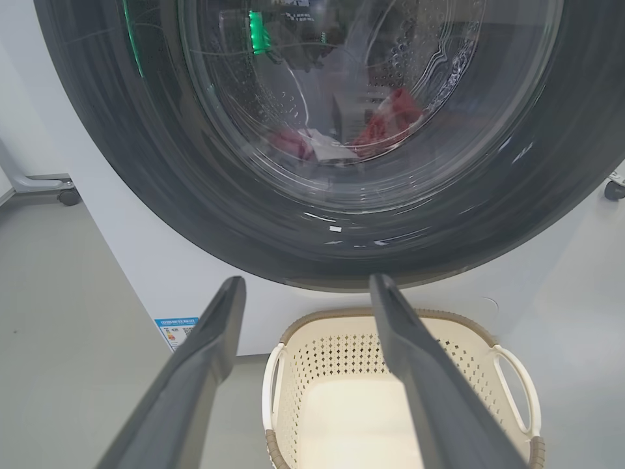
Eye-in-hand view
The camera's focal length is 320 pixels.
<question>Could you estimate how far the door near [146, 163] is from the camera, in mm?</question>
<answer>Roughly 260mm.</answer>
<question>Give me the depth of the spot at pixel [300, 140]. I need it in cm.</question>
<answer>Roughly 36.9cm.</answer>
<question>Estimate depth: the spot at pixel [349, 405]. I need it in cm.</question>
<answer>Roughly 45.5cm.</answer>
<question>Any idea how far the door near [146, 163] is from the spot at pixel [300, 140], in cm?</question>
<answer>Roughly 17.2cm.</answer>
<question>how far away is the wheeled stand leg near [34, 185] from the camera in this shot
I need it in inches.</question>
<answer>Roughly 33.7in.</answer>
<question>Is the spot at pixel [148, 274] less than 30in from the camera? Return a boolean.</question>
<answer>True</answer>
